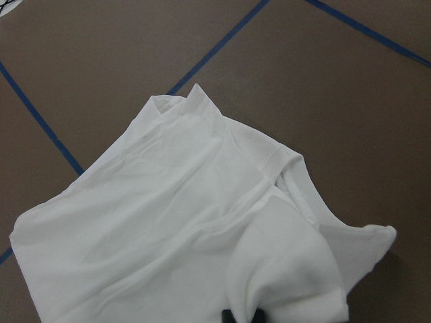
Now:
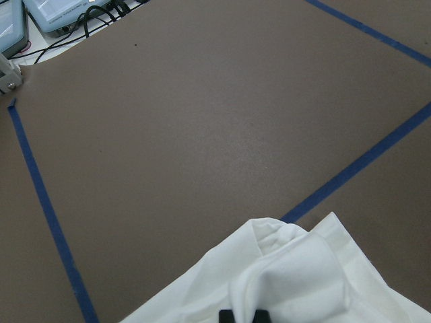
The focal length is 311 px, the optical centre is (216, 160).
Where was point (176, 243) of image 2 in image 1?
[115, 113]
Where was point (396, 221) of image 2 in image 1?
[234, 76]
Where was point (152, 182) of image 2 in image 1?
[96, 82]
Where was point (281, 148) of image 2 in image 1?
[173, 46]
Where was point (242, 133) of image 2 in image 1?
[149, 41]
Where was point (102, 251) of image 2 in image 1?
[72, 127]
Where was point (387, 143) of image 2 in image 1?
[234, 31]
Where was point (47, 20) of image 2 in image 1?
out of view
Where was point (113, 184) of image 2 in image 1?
[72, 89]
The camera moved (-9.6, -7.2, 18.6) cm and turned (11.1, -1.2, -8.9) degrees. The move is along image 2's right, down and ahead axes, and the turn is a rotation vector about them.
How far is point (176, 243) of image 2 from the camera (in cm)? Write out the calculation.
In image 1: (115, 113)
Lens distortion: small
With the camera's turn undone = (115, 113) rotated by (-11.1, 1.2, 8.9) degrees = (127, 159)
Parallax in y = 159 - 243 = -84 px
Pixels from centre = 159 - 160 = -1 px
Depth = (focal length * move down - pixels from centre * move ahead) / parallax = (311 * (-7.2) - (-1) * 18.6) / (-84) = (-2239.2 - (-18.6)) / (-84) = -2220.6 / (-84) = 26.4 cm
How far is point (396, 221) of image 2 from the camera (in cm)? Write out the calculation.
In image 1: (234, 76)
Lens distortion: small
With the camera's turn undone = (234, 76) rotated by (-11.1, 1.2, 8.9) degrees = (248, 142)
Parallax in x = 248 - 396 = -148 px
Pixels from centre = 248 - 216 = 32 px
Depth = (focal length * move right - pixels from centre * move ahead) / parallax = (311 * (-9.6) - 32 * 18.6) / (-148) = (-2985.6 - 595.2) / (-148) = -3580.8 / (-148) = 24.2 cm
